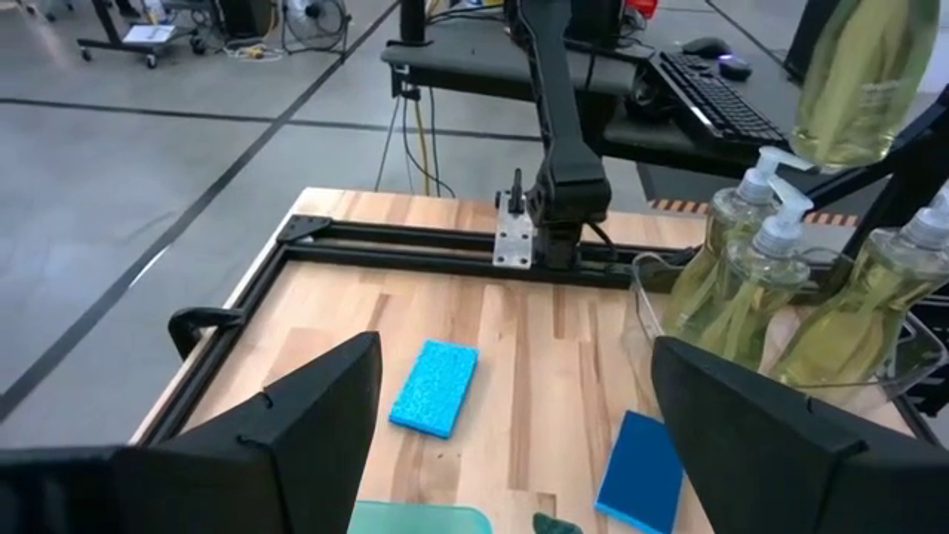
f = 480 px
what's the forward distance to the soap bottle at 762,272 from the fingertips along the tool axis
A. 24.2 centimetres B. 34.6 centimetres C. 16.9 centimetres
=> A
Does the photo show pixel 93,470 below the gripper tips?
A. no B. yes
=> B
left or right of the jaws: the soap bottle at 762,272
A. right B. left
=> A
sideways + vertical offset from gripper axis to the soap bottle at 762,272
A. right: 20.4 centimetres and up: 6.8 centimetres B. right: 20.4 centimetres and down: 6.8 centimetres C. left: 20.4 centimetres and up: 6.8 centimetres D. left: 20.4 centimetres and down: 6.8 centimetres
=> B
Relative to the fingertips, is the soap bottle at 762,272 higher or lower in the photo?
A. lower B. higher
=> B
